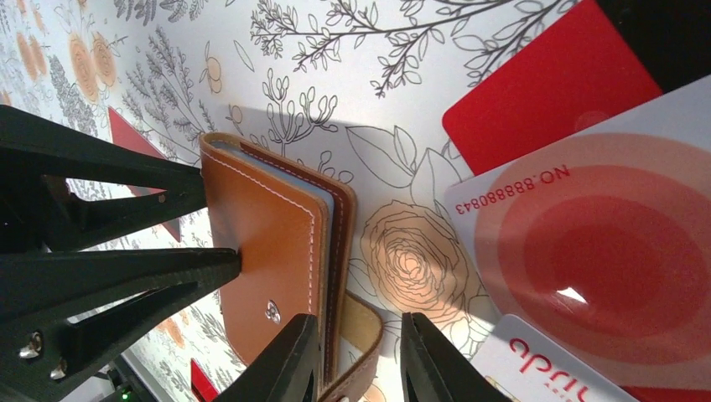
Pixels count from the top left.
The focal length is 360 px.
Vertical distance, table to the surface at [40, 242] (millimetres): 63
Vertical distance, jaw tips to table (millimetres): 22
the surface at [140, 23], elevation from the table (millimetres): 0
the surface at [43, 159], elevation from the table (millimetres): 57
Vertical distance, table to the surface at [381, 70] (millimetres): 0
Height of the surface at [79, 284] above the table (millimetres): 66
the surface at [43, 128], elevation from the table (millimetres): 53
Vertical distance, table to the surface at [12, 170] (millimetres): 65
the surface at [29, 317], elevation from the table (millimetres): 77
